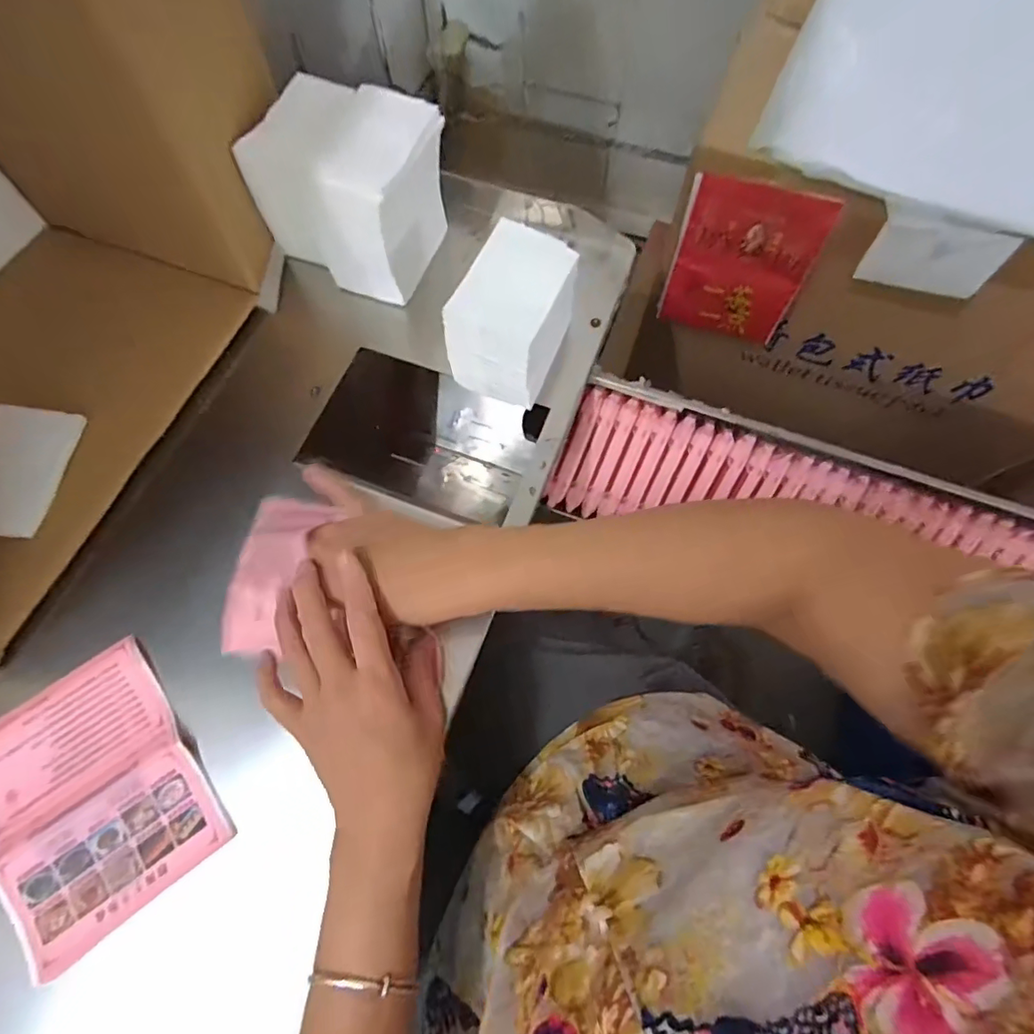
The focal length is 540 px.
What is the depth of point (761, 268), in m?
0.52
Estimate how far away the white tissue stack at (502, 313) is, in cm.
41.9
